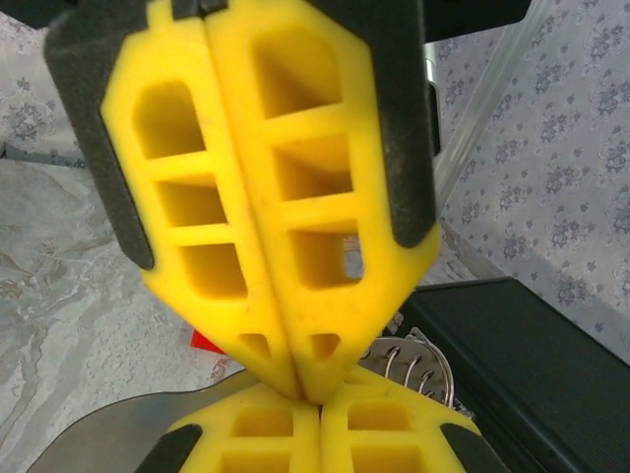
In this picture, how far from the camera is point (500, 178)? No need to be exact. Somewhere near 0.70 metres.
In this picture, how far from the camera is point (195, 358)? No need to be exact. Somewhere near 0.30 metres.
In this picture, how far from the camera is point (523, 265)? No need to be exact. Somewhere near 0.64 metres.
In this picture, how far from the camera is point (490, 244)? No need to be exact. Somewhere near 0.70 metres.
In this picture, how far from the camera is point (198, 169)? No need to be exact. Somewhere near 0.05 metres.
